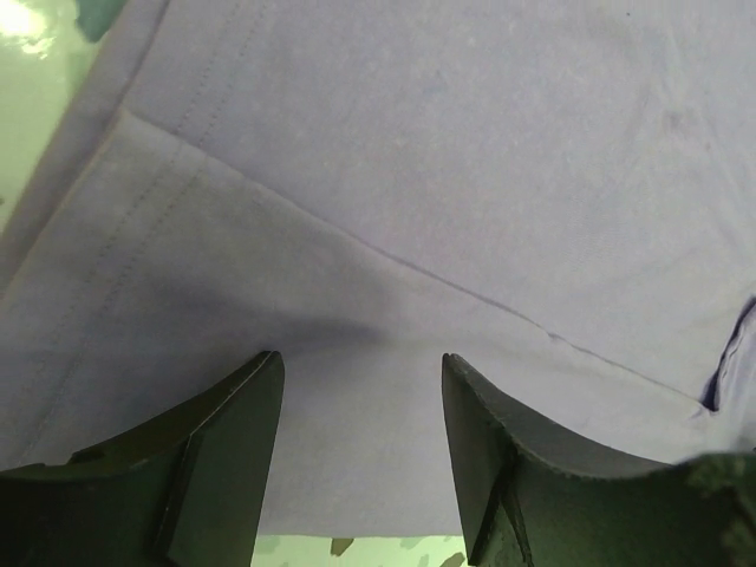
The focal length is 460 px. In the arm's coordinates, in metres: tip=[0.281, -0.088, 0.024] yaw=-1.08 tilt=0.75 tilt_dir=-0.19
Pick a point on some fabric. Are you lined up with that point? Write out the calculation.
Fabric: at (363, 189)
Going straight down, the gripper lands at: (334, 343)
Error right in the picture ≈ 0.011 m
Error up in the picture ≈ 0.053 m
Picture right, in the arm's axes = (cos(yaw), sin(yaw)) = (cos(-1.08), sin(-1.08)) = (0.471, -0.882)
Picture up, in the arm's axes = (-sin(yaw), cos(yaw)) = (0.882, 0.471)
Move = error right × picture right + error up × picture up = 0.011 × (0.471, -0.882) + 0.053 × (0.882, 0.471) = (0.052, 0.015) m
New position = tip + move = (0.281, -0.088) + (0.052, 0.015) = (0.333, -0.073) m
Length of the move = √(0.052² + 0.015²) = 0.054 m
Lined up (within 0.02 m)? 0.054 ≥ 0.02, so no
